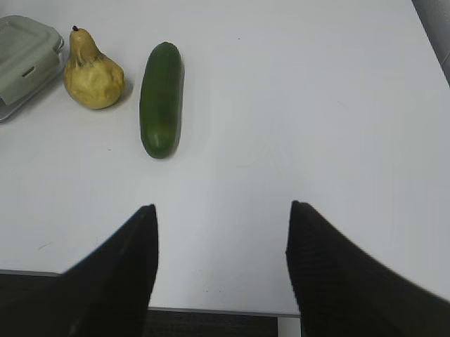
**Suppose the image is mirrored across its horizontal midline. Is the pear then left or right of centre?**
Left

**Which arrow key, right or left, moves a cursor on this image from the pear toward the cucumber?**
Right

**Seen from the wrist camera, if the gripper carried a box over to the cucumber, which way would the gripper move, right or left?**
Left

